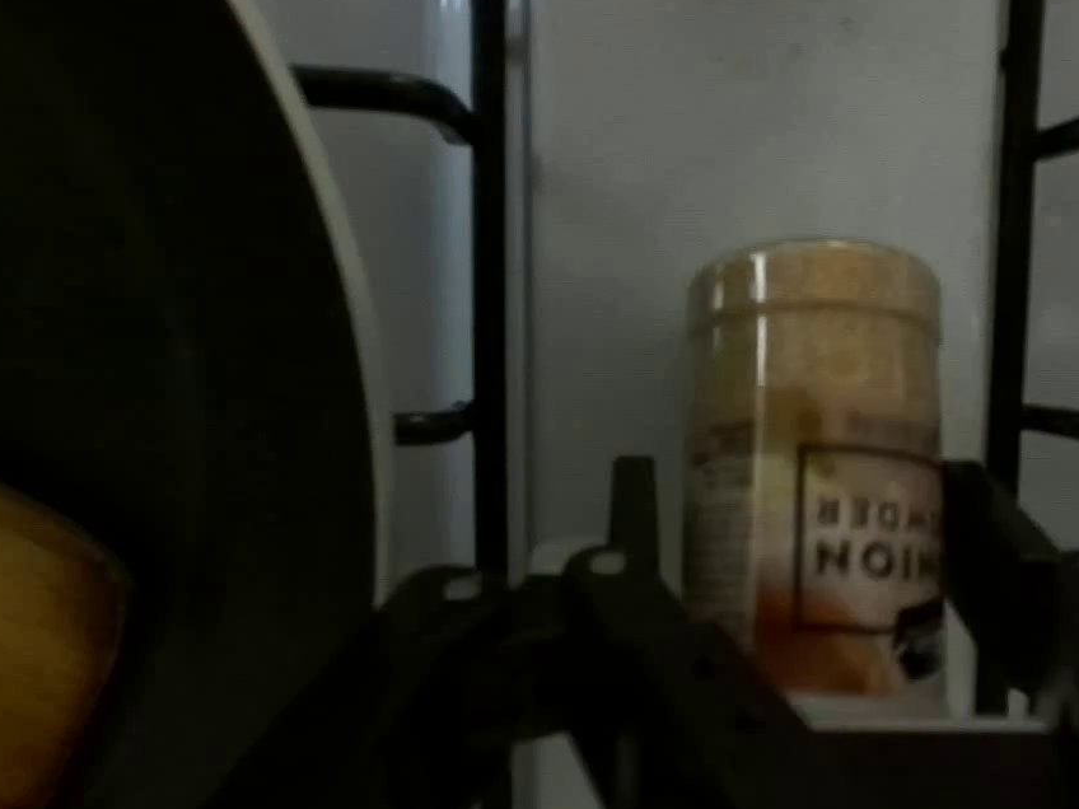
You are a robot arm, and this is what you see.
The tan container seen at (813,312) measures 3.9 cm across.
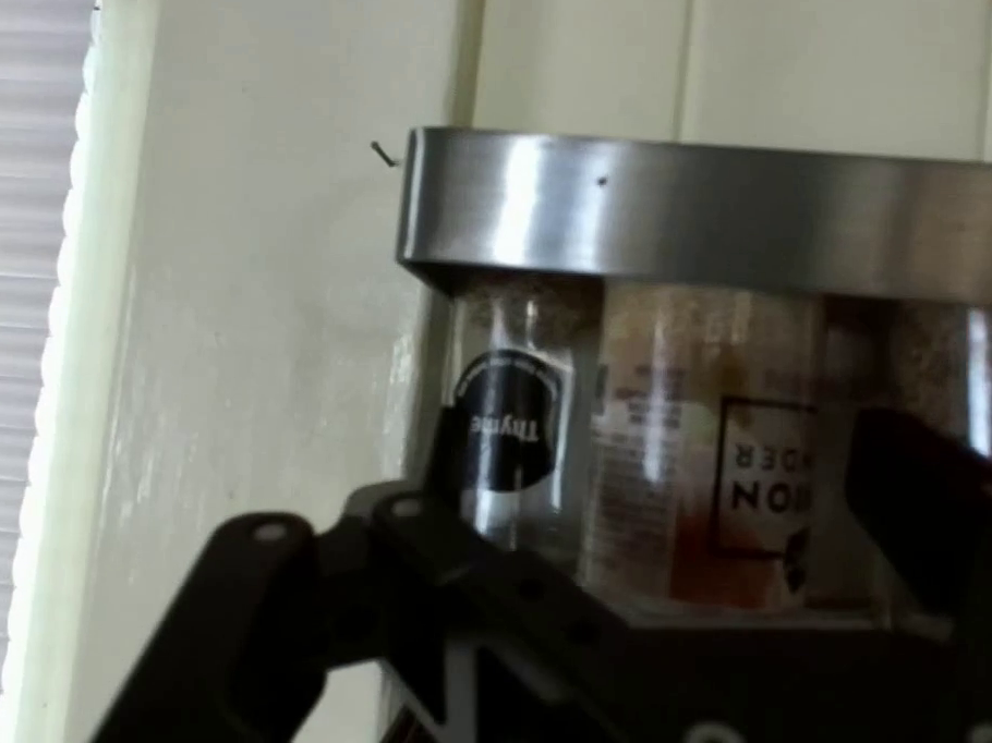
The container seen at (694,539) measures 4.0 cm across.
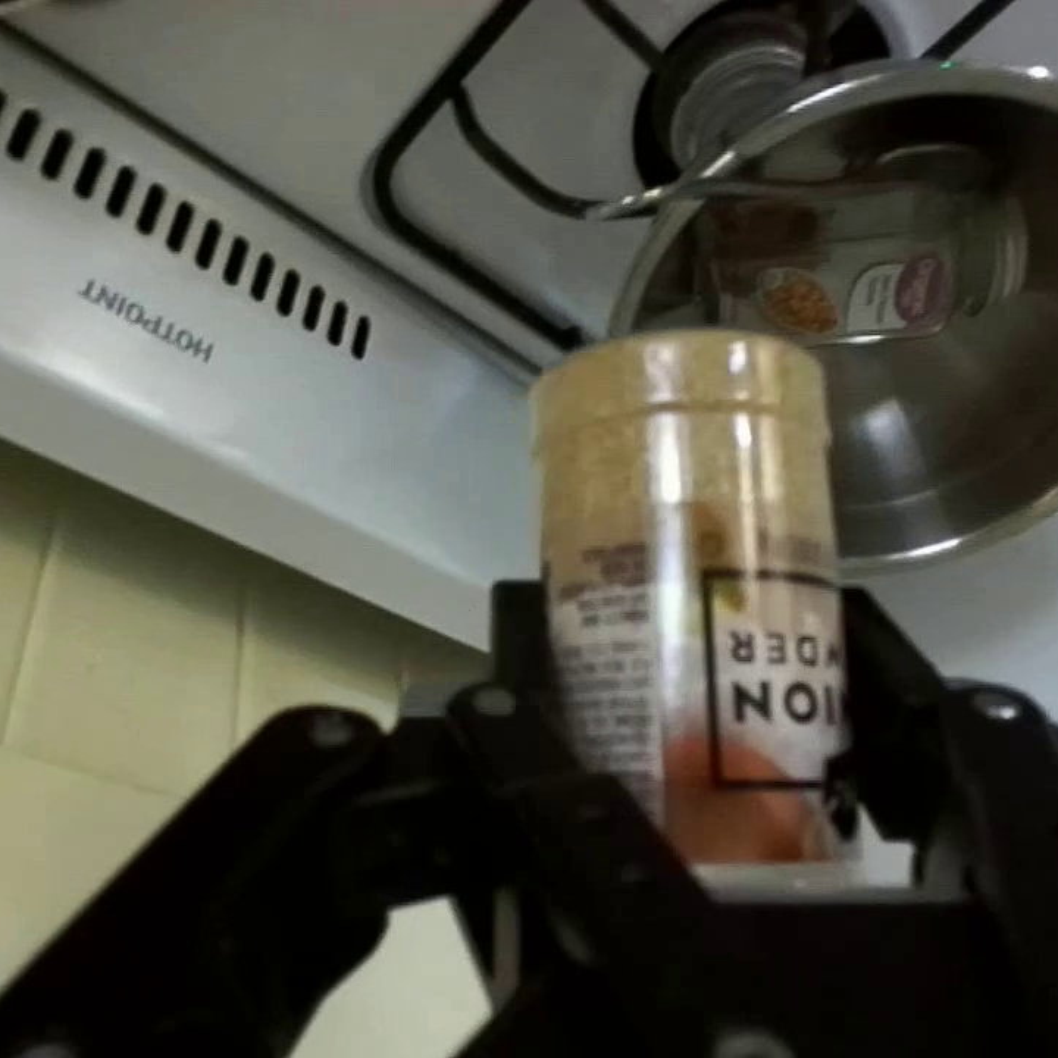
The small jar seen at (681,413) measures 3.9 cm across.
